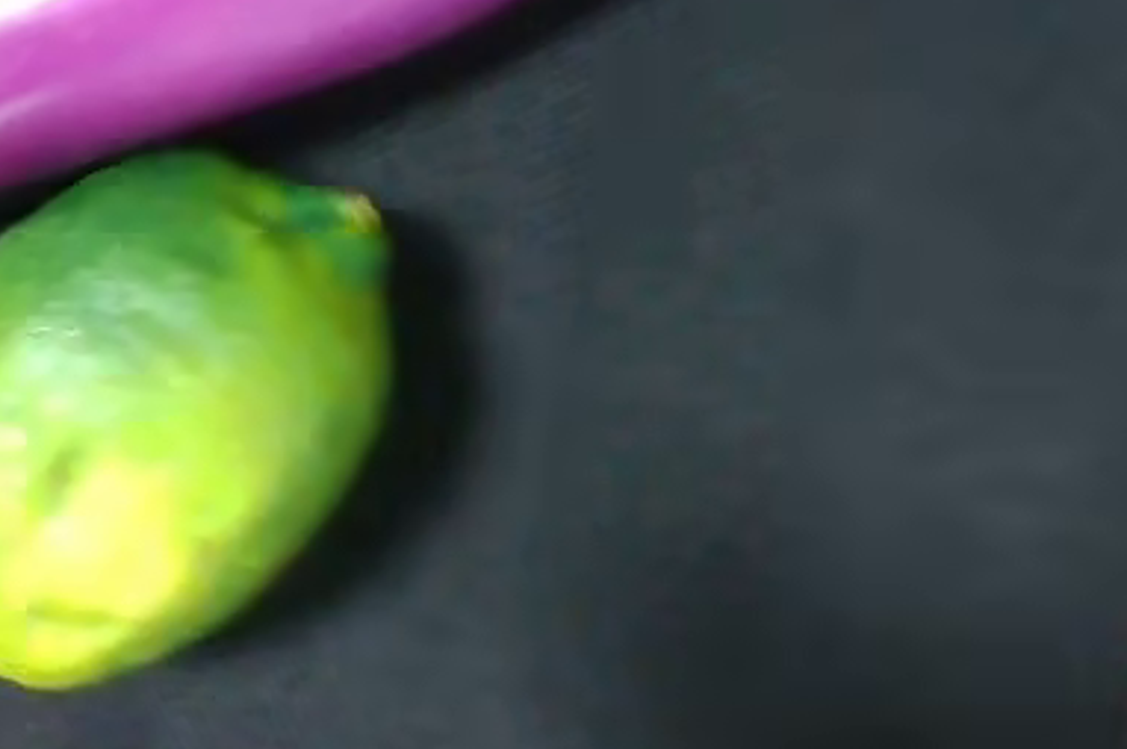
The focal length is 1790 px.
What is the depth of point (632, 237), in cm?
29.2
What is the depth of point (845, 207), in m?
0.293
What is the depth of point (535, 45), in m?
0.288
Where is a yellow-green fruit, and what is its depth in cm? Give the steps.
Location: (140, 405)
Edge pixels: (54, 687), (209, 155)
Size in the image = sqrt((209 - 54)^2 + (687 - 155)^2) = 554 px
Real size: about 7.8 cm
Depth = focal length * real size / size in the image = 1790 * 7.8 / 554 = 25.2 cm
